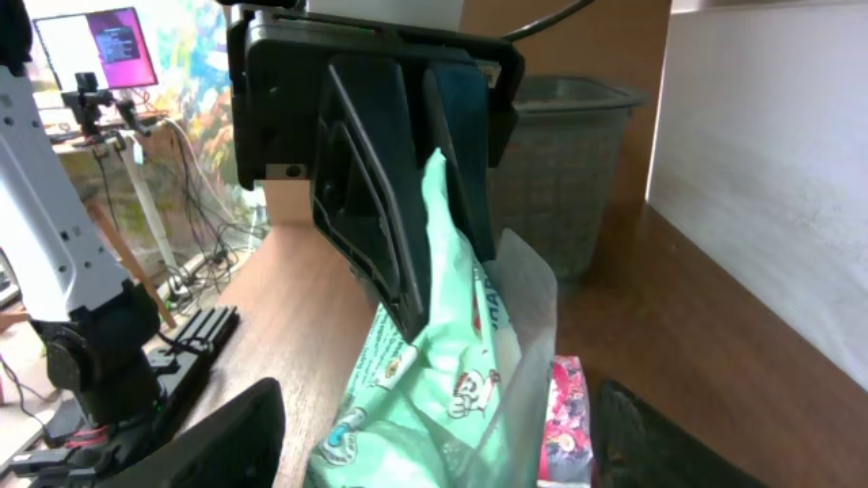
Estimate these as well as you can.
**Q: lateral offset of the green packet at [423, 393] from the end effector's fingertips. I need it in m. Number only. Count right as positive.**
-0.001

